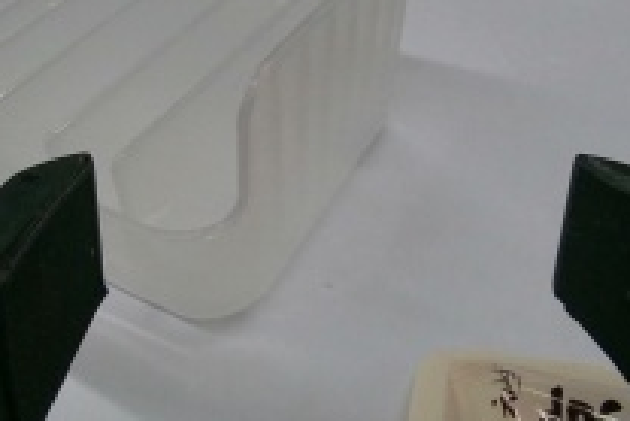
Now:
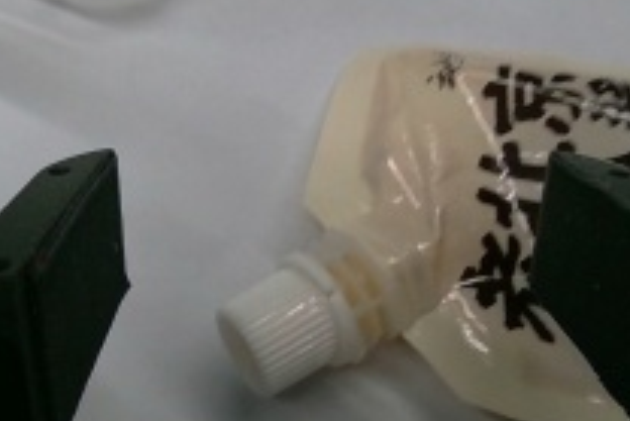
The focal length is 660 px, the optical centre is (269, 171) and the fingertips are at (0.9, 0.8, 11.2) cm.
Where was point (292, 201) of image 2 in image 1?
out of view
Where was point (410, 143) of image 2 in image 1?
out of view
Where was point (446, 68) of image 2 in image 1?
[506, 390]
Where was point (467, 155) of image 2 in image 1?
out of view
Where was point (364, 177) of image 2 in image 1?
out of view
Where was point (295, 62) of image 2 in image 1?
[371, 368]
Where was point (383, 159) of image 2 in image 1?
out of view
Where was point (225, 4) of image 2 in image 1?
[306, 307]
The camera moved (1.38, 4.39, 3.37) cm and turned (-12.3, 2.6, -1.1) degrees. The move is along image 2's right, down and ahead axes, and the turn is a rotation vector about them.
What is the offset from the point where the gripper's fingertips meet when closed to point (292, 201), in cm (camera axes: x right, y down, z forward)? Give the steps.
Match in image 1: out of view, so can't triangulate
Estimated depth ≈ 14.6 cm
Right of the camera = (x - centre x) * depth / focal length = (292 - 269) * 14.6 / 660 = 0.5 cm
Down from the camera = (y - centre y) * depth / focal length = (201 - 171) * 14.6 / 660 = 0.7 cm
From the fingertips = (right, down, depth) - fingertips = (0.5, 0.7, 14.6) - (0.9, 0.8, 11.2) = (-0.4, -0.1, 3.4) cm
Between the fingers? no
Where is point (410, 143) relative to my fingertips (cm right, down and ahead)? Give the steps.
Match in image 1: out of view, so can't triangulate
Estimated depth ≈ 13.9 cm
Right of the camera = (x - centre x) * depth / focal length = (410 - 269) * 13.9 / 660 = 3.0 cm
Down from the camera = (y - centre y) * depth / focal length = (143 - 171) * 13.9 / 660 = -0.6 cm
From the fingertips = (right, down, depth) - fingertips = (3.0, -0.6, 13.9) - (0.9, 0.8, 11.2) = (2.1, -1.4, 2.7) cm
Between the fingers? no
